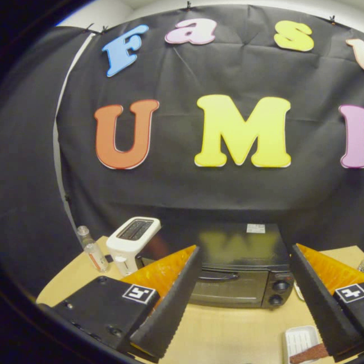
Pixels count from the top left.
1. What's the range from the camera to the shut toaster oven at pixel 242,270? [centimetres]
29.3 cm.
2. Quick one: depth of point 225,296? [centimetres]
32.4 cm.
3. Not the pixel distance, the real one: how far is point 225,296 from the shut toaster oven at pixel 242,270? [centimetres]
11.4 cm.
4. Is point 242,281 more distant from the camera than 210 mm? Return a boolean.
True
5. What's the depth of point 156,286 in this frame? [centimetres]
9.1 cm.
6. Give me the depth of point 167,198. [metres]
0.707 m.
